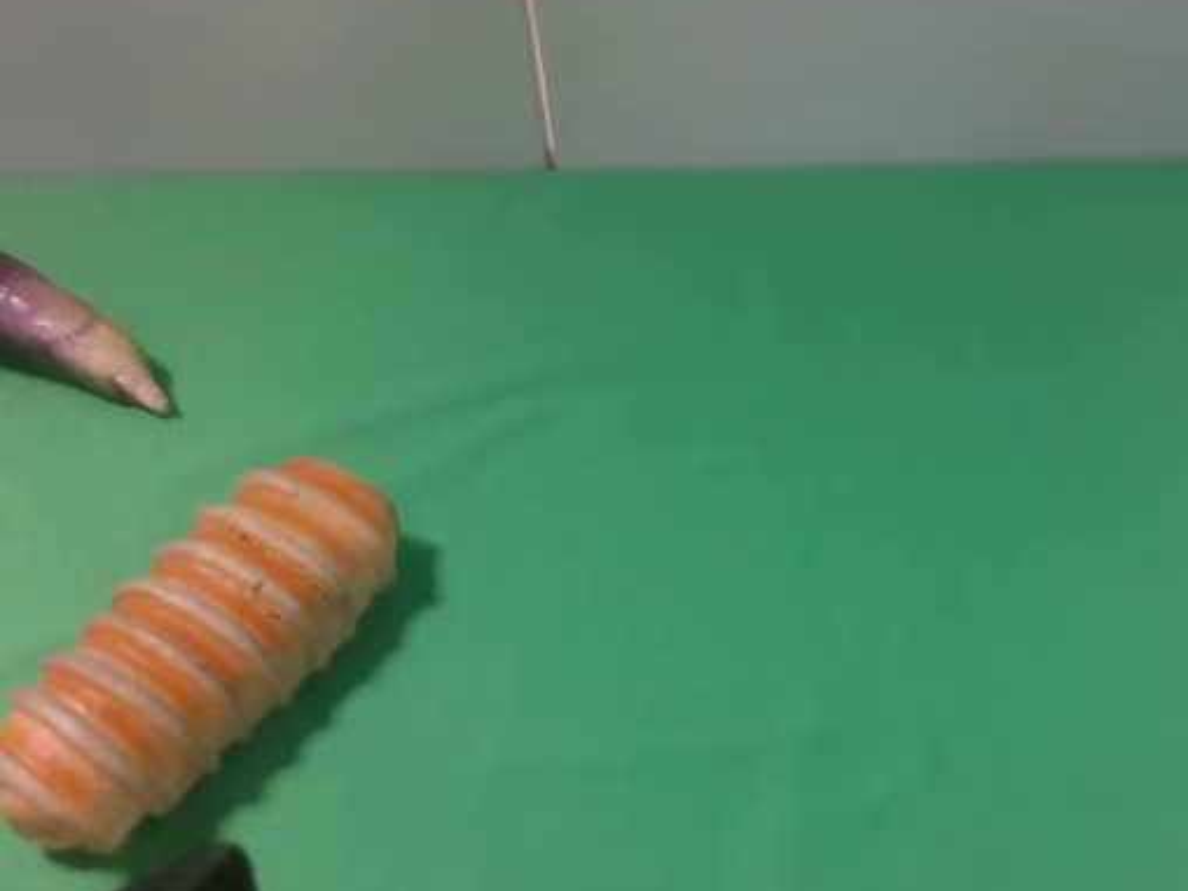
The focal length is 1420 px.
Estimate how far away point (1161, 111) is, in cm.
66.6
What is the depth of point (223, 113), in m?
0.642
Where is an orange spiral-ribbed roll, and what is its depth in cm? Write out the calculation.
Location: (246, 602)
Endpoints: (126, 585), (258, 724)
Span in the image = sqrt((258 - 126)**2 + (724 - 585)**2) = 192 px
True span ~ 5.6 cm
Distance from the camera = focal length * true span / span in the image = 1420 * 5.6 / 192 = 41.4 cm
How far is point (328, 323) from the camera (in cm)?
59.2
